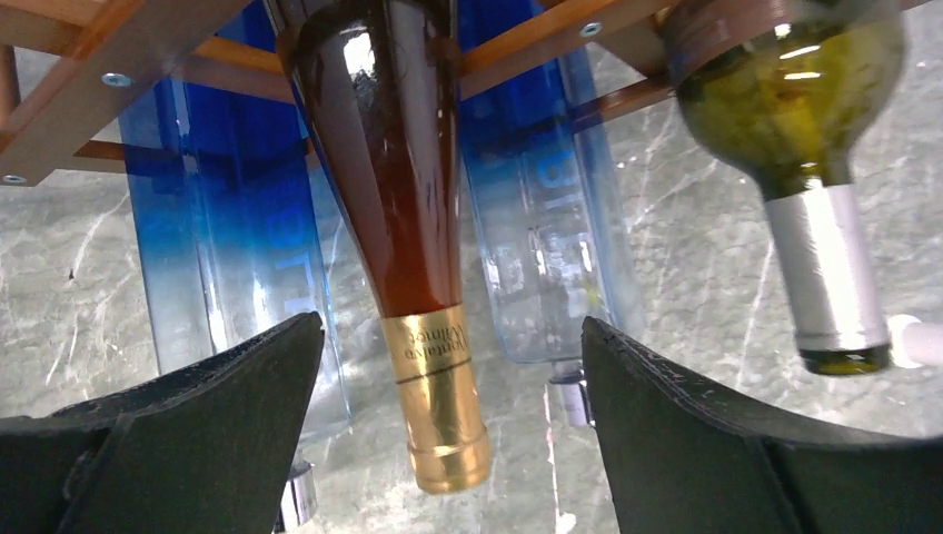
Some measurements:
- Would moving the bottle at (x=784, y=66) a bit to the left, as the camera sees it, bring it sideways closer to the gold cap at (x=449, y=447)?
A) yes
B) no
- A
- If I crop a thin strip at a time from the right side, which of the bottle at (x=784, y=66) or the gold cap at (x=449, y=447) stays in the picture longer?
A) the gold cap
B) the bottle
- A
